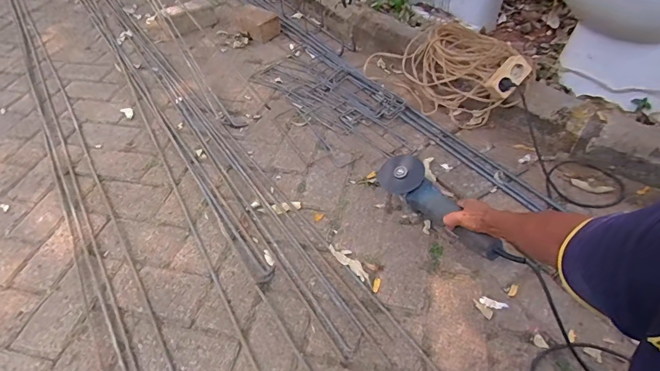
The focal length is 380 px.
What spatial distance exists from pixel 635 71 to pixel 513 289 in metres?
0.671

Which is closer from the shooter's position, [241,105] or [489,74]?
[489,74]

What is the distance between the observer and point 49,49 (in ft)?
4.685

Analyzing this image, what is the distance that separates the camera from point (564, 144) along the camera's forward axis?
0.909m

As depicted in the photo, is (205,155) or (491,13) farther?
(491,13)

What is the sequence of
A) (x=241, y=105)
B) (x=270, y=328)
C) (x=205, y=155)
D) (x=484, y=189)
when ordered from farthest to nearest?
(x=241, y=105) → (x=205, y=155) → (x=484, y=189) → (x=270, y=328)

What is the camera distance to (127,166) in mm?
1003

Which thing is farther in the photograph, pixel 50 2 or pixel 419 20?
pixel 50 2

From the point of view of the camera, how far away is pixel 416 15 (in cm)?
141.9

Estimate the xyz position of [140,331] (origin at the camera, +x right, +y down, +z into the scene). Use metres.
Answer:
(-0.349, 0.269, 0.701)

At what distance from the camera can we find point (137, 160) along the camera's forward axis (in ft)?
3.337

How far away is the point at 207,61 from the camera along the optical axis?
1408 millimetres

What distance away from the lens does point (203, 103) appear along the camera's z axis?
1.167m

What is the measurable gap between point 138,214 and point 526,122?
0.966 meters

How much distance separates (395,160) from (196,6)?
1169 mm

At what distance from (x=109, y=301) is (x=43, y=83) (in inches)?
36.74

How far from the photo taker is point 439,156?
961 mm

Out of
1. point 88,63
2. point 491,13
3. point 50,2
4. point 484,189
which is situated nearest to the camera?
point 484,189

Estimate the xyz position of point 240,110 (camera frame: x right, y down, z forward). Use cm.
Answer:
(-27.6, -23.2, 116.8)

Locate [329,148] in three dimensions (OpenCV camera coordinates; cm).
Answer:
(-0.2, -9.9, 101.3)

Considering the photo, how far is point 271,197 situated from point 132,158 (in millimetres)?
422

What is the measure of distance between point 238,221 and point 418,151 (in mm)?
486

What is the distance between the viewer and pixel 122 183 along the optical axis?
0.961 m
